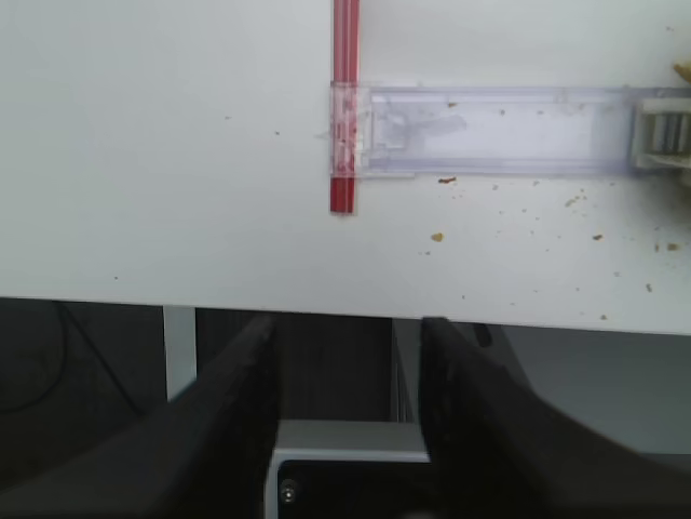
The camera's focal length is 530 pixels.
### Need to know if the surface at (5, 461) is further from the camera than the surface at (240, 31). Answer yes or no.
Yes

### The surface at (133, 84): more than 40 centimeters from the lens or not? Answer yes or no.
No

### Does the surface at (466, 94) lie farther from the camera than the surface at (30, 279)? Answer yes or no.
No

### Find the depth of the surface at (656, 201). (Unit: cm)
22.0

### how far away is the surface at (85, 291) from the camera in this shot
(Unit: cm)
25.1

